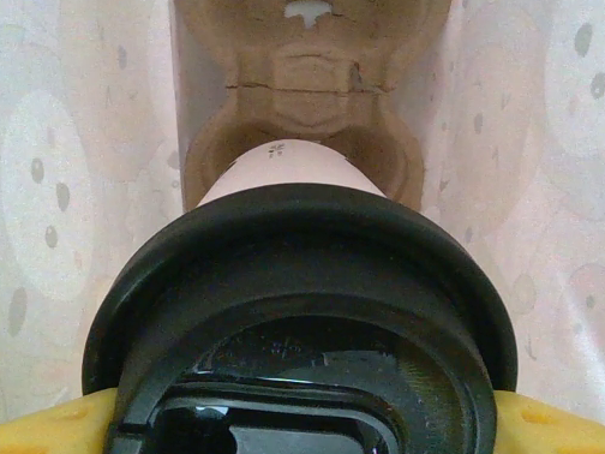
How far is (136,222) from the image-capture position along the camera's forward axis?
0.506 ft

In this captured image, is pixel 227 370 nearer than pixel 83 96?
Yes

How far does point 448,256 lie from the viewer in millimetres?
79

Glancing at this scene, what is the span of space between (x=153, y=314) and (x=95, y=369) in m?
0.019

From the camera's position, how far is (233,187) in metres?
0.098

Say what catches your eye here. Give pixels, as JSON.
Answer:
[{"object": "brown carrier", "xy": [301, 88]}]

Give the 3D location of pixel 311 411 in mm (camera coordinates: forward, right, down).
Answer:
(70, 1, 28)

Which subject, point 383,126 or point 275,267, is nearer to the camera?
point 275,267

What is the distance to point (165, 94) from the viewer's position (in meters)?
0.174

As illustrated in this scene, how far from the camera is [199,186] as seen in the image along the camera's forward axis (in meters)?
0.202

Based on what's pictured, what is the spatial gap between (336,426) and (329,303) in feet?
0.071

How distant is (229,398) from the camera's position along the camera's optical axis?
2.74 inches

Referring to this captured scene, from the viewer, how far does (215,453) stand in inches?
2.86

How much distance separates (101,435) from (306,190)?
0.053 meters

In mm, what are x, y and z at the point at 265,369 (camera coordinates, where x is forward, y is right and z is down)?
(69, -5, 21)

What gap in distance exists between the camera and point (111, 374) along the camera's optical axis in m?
0.085

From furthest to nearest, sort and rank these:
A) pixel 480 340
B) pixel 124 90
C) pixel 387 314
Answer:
1. pixel 124 90
2. pixel 480 340
3. pixel 387 314
